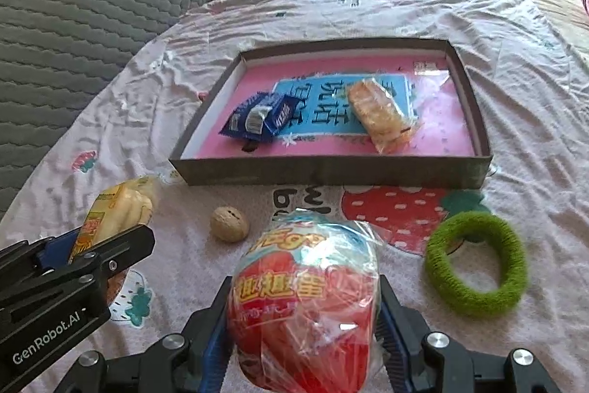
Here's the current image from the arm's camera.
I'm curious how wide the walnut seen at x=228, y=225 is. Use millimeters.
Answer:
35 mm.
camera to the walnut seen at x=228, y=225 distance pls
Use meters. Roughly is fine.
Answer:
0.24 m.
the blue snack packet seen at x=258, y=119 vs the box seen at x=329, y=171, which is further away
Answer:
The blue snack packet.
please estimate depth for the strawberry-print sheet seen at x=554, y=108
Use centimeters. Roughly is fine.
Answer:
26 cm.
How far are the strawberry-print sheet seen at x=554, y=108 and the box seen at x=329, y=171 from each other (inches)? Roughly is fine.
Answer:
12 in.
